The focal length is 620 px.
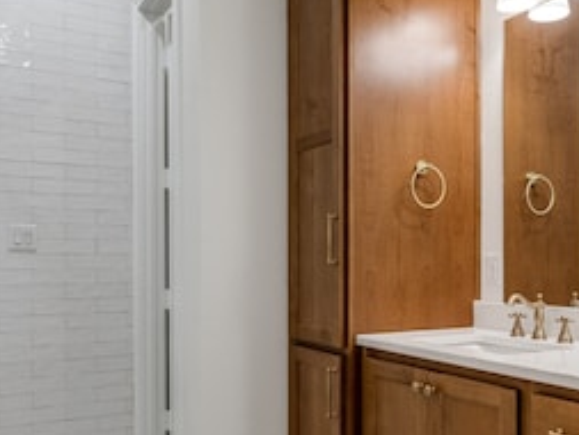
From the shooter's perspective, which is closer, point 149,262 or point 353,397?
point 353,397

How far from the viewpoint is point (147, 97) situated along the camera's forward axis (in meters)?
3.23

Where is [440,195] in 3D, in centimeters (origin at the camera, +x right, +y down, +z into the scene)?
(57, -7, 230)

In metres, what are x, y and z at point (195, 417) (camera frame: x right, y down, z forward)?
(-0.34, 0.75, 2.27)

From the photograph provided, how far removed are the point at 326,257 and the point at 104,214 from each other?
151 cm

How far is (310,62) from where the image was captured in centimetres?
235

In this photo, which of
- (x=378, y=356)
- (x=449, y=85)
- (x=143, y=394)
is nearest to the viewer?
(x=378, y=356)

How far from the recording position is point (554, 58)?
2.20 meters

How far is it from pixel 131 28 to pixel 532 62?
2.06 metres

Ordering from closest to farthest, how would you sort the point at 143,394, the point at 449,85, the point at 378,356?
the point at 378,356 → the point at 449,85 → the point at 143,394

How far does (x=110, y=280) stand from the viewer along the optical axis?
3.23m

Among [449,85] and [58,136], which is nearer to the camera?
[449,85]

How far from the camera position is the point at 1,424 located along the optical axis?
9.71ft

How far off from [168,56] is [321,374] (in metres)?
1.89

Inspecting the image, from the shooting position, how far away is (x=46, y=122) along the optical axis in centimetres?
318

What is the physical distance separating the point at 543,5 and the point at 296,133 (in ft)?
3.27

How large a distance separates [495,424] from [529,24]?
149 cm

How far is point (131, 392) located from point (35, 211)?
1.02 m

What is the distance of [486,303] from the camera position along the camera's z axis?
2.32 metres

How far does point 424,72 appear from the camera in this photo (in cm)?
231

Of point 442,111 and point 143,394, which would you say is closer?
point 442,111

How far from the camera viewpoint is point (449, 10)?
2396 mm

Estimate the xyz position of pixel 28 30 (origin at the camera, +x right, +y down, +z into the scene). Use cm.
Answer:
(-125, -89, 318)
